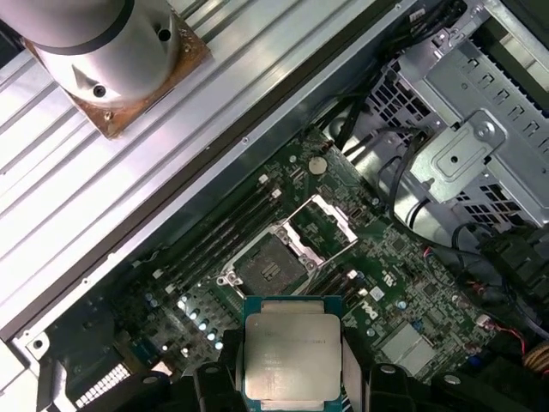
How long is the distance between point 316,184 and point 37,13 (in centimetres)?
28.0

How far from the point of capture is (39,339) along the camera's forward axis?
0.218 metres

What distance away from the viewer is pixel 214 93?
401 mm

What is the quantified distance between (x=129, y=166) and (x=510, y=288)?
41.6 cm

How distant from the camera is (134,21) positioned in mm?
312

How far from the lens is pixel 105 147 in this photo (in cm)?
39.7

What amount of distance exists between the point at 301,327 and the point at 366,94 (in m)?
0.293

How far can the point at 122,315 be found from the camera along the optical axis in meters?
0.364

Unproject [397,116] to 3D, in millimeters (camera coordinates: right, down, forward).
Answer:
(130, -97, 353)

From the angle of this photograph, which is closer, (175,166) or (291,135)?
(291,135)

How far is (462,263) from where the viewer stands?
361mm

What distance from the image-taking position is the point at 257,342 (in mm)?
151

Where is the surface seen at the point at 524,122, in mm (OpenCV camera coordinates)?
(219, -76, 292)

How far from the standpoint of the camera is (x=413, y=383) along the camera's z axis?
0.356ft

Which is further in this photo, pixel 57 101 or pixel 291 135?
pixel 57 101

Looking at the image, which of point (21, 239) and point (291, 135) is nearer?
point (291, 135)

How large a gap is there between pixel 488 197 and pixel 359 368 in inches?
11.02

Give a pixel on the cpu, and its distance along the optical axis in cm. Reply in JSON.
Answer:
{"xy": [291, 354], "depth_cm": 15.0}
